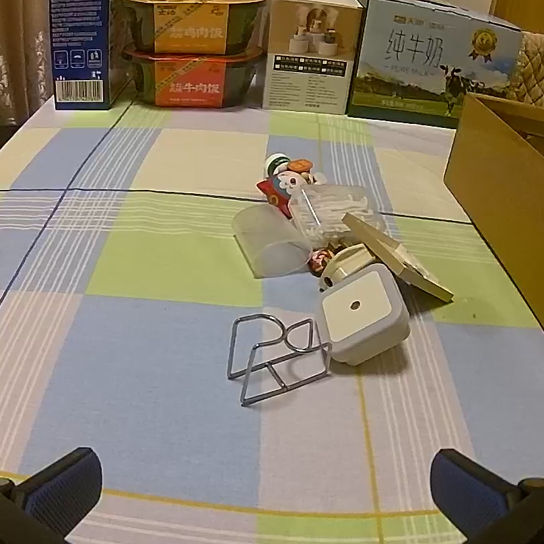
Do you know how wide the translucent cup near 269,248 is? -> 2.0 inches
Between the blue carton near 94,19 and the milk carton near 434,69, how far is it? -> 19.6 inches
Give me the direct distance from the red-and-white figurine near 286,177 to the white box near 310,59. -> 11.7 inches
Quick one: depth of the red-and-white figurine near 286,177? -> 18.7 inches
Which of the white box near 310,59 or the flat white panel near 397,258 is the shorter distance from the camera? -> the flat white panel
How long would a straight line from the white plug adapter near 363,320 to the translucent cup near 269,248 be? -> 5.0 inches
